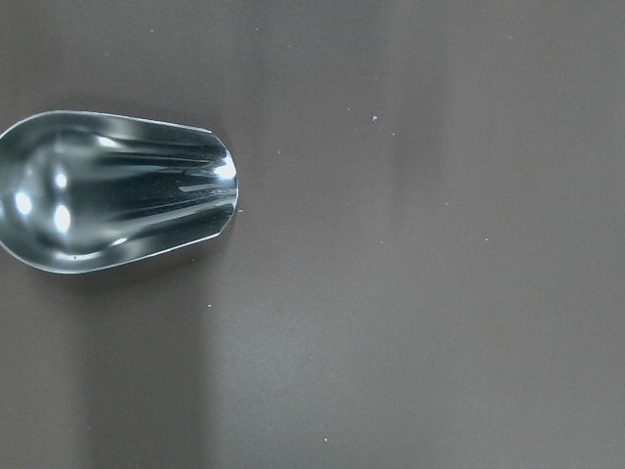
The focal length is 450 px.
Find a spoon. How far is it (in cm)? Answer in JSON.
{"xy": [103, 191], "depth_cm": 29.5}
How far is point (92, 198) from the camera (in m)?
0.294
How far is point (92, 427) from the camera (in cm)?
33.0
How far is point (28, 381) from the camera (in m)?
0.323
